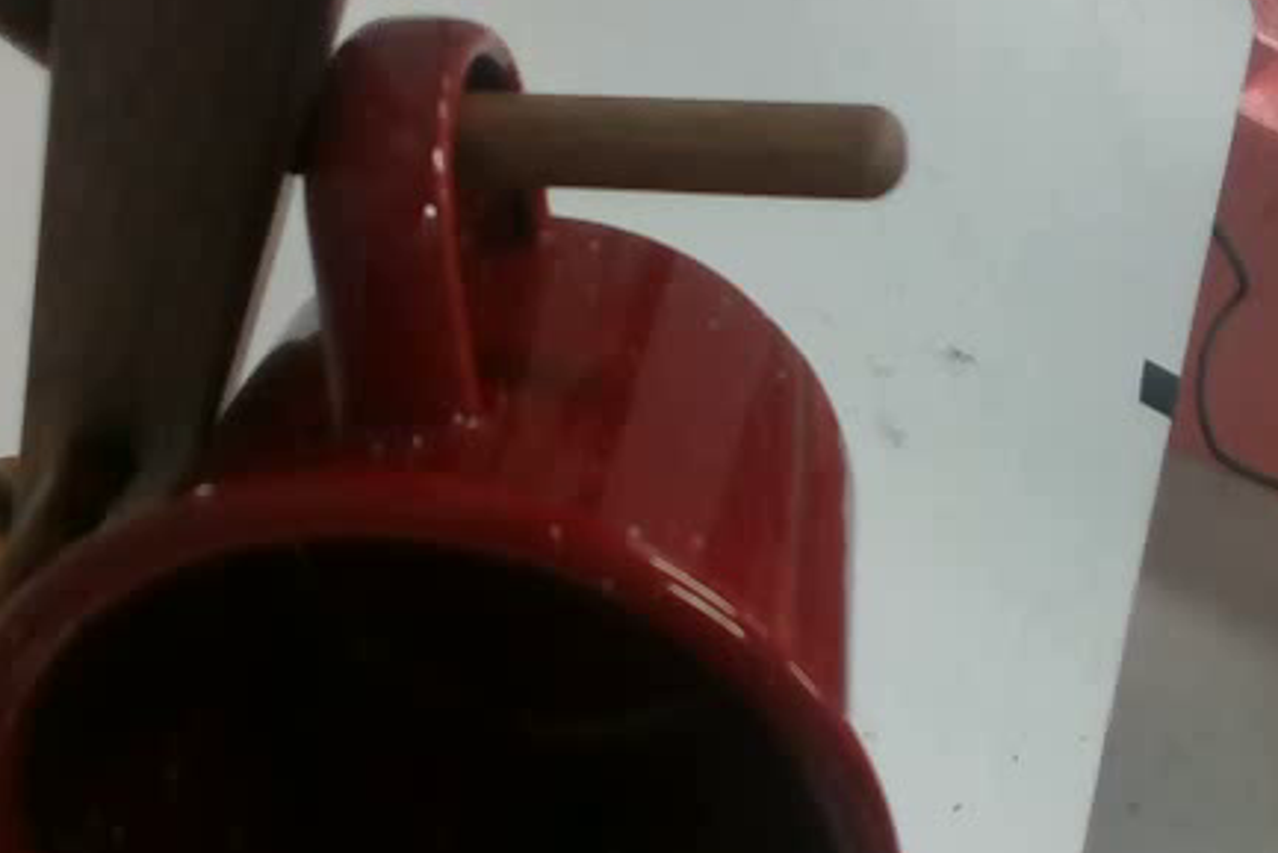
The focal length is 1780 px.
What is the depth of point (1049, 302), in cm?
59.1
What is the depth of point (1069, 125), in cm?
63.1
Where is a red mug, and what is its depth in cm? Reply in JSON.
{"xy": [571, 532], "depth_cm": 15.8}
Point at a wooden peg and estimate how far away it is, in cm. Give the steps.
Position in the image: (712, 146)
Endpoints: (462, 139), (907, 154)
Size in the image = sqrt((907 - 462)^2 + (154 - 139)^2) = 445 px
Actual size ≈ 4.3 cm
Depth = focal length * actual size / size in the image = 1780 * 4.3 / 445 = 17.2 cm
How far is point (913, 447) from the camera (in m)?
0.55
